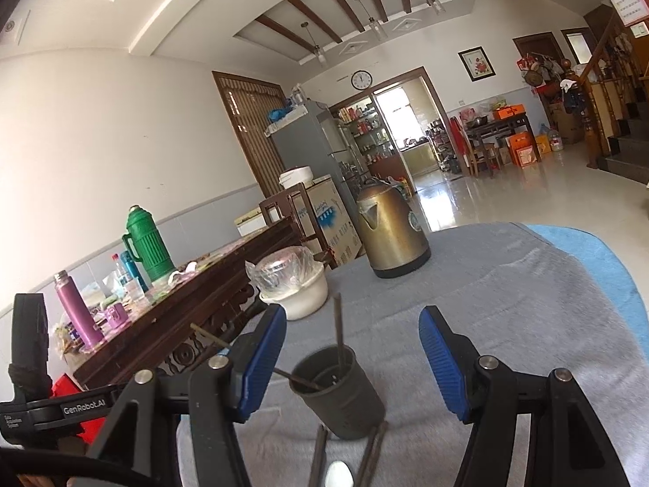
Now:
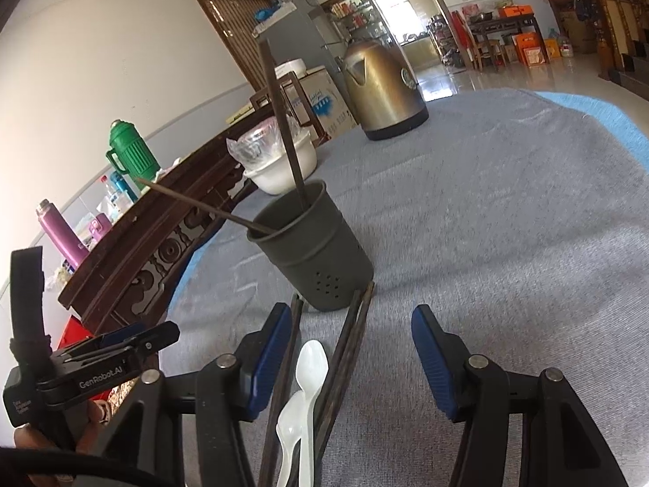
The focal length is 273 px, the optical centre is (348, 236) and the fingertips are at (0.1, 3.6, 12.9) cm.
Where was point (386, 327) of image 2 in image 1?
[397, 454]
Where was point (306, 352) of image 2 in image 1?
[334, 470]
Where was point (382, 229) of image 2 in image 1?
[391, 374]
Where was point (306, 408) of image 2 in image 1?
out of view
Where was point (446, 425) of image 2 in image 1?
out of view
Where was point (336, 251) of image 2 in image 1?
[360, 402]
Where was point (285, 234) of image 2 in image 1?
[326, 393]
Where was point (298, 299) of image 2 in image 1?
[323, 429]
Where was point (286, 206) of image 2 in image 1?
[316, 361]
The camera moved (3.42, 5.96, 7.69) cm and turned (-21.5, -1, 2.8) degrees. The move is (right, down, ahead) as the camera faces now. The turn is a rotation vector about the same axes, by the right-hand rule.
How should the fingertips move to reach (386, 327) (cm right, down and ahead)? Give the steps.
Same point in image 1: (397, 454)
Lens distortion: too large to triangulate
Depth by eye ~ 20.9 cm
Right of the camera ~ 3.0 cm
Down from the camera ~ 7.3 cm
From the fingertips = (right, down, depth) - fingertips = (3.0, 7.3, 20.9) - (0.1, 3.6, 12.9) = (2.9, 3.7, 8.0) cm
Between the fingers? no
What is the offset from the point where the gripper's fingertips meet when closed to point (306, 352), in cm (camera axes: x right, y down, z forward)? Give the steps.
Same point in image 1: (334, 470)
Lens distortion: significant, but it mostly cancels in the depth
With the camera's turn undone = (334, 470) rotated by (21.5, 1, -2.8) degrees = (348, 331)
Disparity in x = 348 - 306 = 42 px
Pixels from centre = 348 - 348 = 0 px
Depth = (focal length * move right - pixels from centre * move ahead) / disparity = (273 * 3.42 - 0 * 7.69) / 42 = (933.66 - 0) / 42 = 933.66 / 42 = 22.2 cm
Right of the camera ~ -3.7 cm
Down from the camera ~ 10.2 cm
From the fingertips = (right, down, depth) - fingertips = (-3.7, 10.2, 22.2) - (0.1, 3.6, 12.9) = (-3.8, 6.6, 9.3) cm
Between the fingers? no
